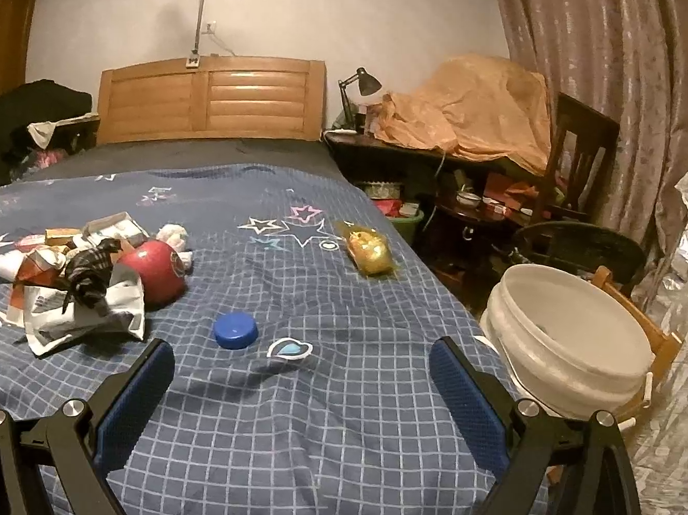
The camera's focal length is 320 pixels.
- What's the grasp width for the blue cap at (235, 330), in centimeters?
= 4.1
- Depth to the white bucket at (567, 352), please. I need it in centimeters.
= 20.2
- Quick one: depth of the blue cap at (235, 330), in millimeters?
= 270
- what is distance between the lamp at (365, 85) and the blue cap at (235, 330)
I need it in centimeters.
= 159.9
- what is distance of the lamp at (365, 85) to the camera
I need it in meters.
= 1.505
